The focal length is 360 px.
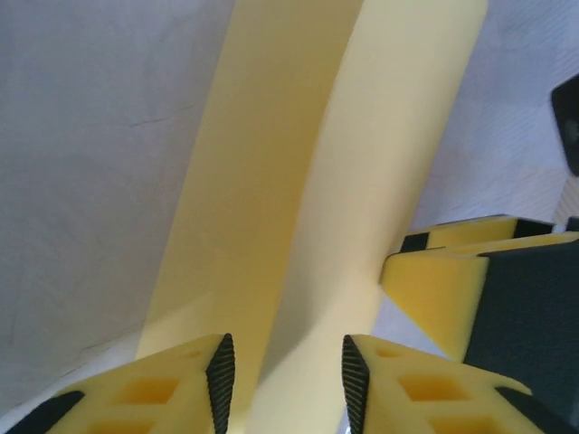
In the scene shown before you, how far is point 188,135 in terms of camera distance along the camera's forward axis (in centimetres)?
9.0

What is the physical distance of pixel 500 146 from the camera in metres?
0.262

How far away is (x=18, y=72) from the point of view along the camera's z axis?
0.064m

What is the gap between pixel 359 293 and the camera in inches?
5.05

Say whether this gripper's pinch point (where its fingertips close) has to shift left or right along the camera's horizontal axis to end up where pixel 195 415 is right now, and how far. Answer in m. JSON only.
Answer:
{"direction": "left", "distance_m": 0.017}

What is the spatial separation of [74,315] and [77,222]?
0.023m

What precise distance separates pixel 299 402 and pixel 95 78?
0.106 meters

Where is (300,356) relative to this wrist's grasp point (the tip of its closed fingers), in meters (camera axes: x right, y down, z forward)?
(0.004, 0.006, 0.011)

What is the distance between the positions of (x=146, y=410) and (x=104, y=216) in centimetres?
4.5

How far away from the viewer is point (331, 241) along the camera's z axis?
10.0 cm

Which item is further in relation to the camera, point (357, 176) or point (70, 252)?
point (357, 176)

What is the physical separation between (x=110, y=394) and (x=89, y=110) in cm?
5.6

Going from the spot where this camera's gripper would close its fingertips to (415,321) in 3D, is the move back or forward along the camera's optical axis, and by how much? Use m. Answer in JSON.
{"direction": "forward", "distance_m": 0.031}

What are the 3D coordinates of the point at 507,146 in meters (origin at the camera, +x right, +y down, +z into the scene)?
(0.174, -0.056, 0.274)

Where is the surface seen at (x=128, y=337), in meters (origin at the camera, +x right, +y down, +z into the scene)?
(-0.043, 0.033, 0.096)

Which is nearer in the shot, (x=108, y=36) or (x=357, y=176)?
(x=108, y=36)

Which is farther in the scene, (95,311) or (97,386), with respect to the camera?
(95,311)

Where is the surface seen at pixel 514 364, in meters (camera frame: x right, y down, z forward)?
(0.068, 0.043, 0.104)

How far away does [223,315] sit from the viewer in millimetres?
91

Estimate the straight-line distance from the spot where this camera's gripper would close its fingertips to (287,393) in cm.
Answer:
2.0

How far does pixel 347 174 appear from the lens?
95mm

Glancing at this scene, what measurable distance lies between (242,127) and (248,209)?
0.020 meters

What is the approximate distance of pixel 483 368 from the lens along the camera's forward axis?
107mm

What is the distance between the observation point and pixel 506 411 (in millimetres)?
55

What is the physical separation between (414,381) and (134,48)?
90 mm
